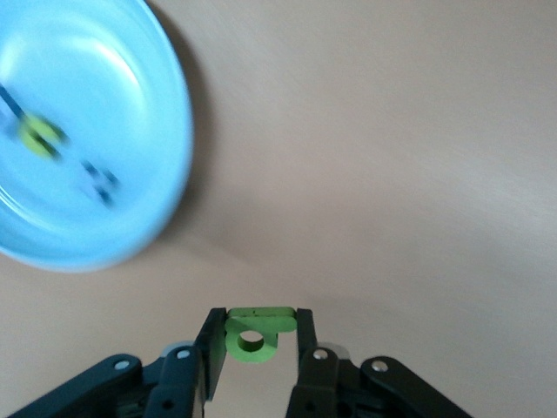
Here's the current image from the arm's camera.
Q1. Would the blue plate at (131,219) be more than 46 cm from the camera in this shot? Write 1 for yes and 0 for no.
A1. 0

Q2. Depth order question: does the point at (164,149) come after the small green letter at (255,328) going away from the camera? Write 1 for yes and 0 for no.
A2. 1

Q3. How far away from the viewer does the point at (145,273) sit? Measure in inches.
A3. 10.0 in

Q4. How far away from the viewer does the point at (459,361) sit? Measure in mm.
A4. 239 mm

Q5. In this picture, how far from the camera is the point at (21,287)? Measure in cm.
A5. 27.1 cm

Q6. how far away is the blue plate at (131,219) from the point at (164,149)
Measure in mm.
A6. 54 mm

